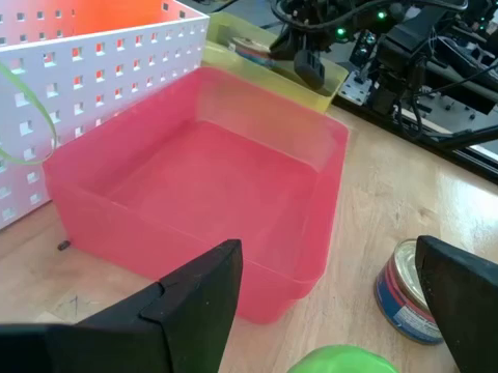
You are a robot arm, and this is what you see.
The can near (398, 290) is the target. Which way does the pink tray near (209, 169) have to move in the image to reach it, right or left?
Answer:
right
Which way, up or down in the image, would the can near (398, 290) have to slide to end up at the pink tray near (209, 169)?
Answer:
up
